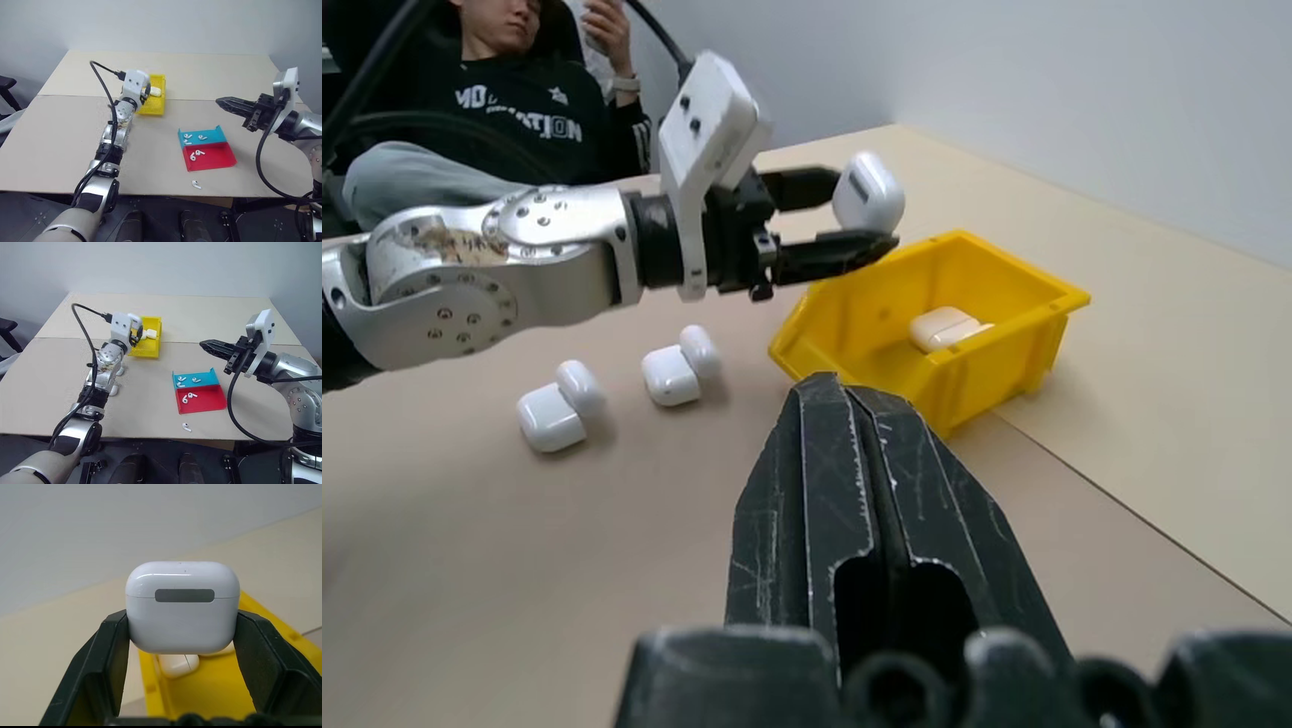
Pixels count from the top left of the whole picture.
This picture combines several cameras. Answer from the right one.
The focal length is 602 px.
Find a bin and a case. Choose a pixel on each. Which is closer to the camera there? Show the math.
Bin: at (857, 326), depth ≈ 41.3 cm
Case: at (870, 190), depth ≈ 32.5 cm
Comparison: 32.5 < 41.3
Answer: case
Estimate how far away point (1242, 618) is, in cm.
28.1
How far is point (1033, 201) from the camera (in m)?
0.68
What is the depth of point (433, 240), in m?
0.26
